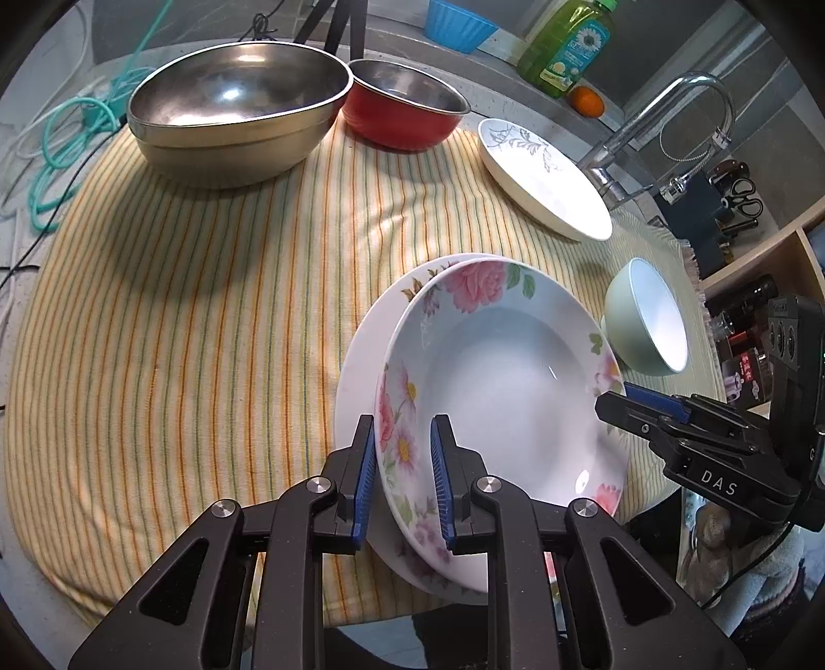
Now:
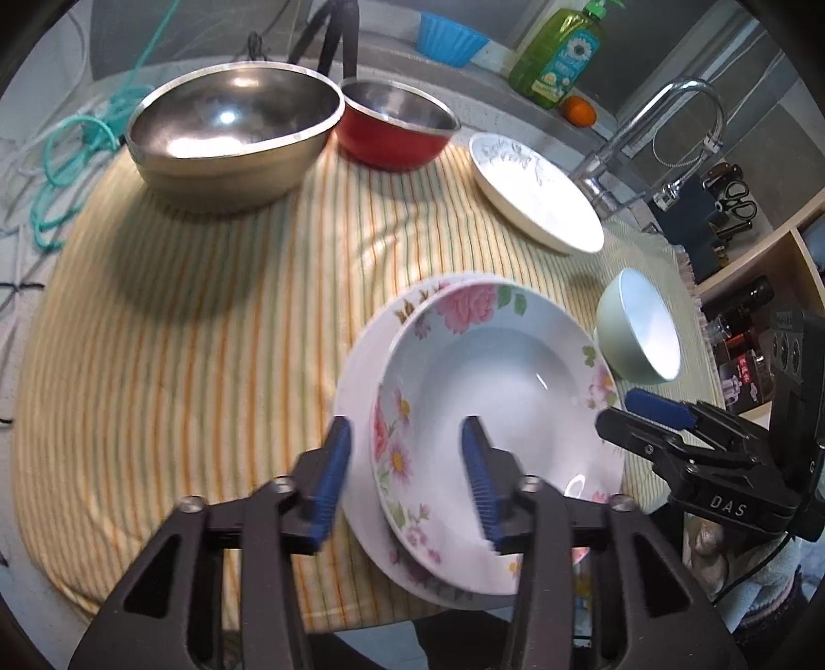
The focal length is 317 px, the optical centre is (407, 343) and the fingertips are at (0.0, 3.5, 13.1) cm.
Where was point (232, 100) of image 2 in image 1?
[237, 77]
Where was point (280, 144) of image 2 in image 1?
[287, 113]
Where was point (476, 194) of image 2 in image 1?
[484, 177]
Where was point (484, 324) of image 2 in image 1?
[493, 305]
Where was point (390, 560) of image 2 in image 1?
[395, 554]
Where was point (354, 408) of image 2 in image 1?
[359, 391]
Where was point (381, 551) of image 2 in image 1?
[386, 545]
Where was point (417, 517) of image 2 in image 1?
[424, 511]
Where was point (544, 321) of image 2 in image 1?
[552, 305]
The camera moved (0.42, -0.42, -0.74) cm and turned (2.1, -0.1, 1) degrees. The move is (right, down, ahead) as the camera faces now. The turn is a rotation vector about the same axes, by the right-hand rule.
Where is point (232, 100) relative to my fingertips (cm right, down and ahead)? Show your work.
Same point in image 1: (237, 77)
Lens distortion: too large to triangulate
Estimated depth ≈ 15.8 cm
Right of the camera ≈ -13.2 cm
Down from the camera ≈ -18.3 cm
Offset = (right, down, depth) - fingertips = (-13.2, -18.3, 15.8) - (0.0, 3.5, 13.1) = (-13.2, -21.8, 2.7) cm
Between the fingers? no
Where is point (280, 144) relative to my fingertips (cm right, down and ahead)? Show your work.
Same point in image 1: (287, 113)
Lens distortion: too large to triangulate
Estimated depth ≈ 12.4 cm
Right of the camera ≈ -6.2 cm
Down from the camera ≈ -9.8 cm
Offset = (right, down, depth) - fingertips = (-6.2, -9.8, 12.4) - (0.0, 3.5, 13.1) = (-6.2, -13.3, -0.7) cm
Between the fingers? no
